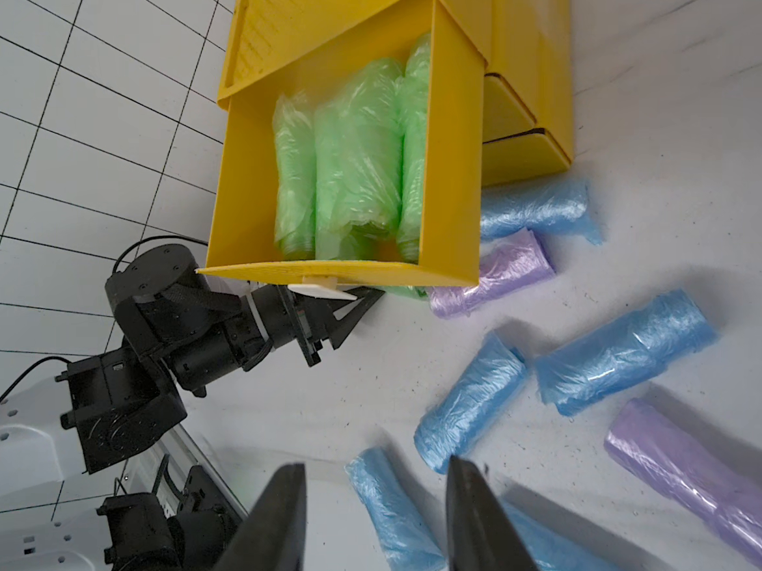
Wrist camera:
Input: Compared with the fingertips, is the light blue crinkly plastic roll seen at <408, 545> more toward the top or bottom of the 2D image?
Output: bottom
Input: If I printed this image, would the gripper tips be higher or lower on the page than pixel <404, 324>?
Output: lower
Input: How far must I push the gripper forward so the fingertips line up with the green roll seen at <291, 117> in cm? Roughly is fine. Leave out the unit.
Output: 25
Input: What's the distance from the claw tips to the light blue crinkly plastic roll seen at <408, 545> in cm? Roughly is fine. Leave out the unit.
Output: 30
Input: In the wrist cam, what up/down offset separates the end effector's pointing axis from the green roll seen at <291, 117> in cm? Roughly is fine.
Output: up 2
